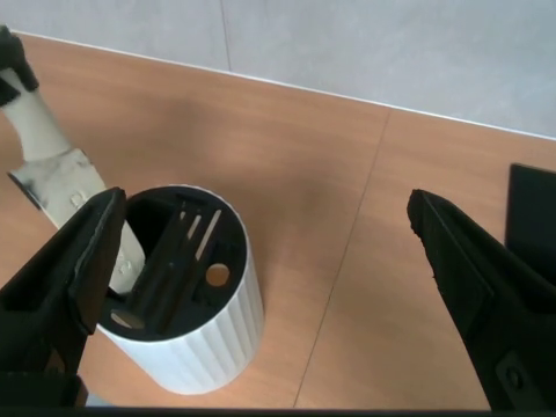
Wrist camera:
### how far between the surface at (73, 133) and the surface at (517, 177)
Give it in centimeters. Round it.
75

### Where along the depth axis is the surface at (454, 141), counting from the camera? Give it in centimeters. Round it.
64

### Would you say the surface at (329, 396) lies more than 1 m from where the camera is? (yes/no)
no

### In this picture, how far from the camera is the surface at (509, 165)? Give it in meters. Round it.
0.62

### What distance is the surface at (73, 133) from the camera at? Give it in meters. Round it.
0.67

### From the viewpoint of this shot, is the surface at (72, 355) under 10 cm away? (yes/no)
yes

